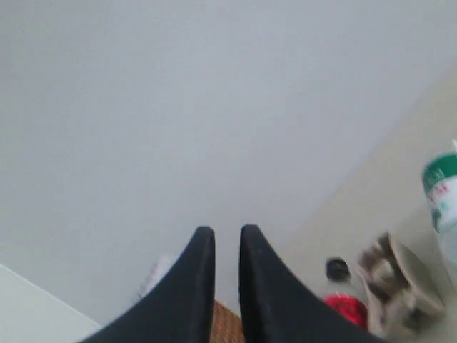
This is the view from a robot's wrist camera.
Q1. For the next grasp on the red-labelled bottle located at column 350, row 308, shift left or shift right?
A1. right

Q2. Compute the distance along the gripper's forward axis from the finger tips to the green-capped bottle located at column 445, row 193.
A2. 20.2cm

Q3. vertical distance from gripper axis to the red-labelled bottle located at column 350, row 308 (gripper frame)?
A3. 23.3cm down

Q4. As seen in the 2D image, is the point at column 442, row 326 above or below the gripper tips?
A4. below

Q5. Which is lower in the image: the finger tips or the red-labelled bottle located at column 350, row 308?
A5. the red-labelled bottle located at column 350, row 308

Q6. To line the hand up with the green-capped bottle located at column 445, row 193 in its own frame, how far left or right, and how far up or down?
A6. 21.0cm right, then 7.9cm down

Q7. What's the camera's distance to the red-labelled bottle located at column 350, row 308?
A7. 40.8cm

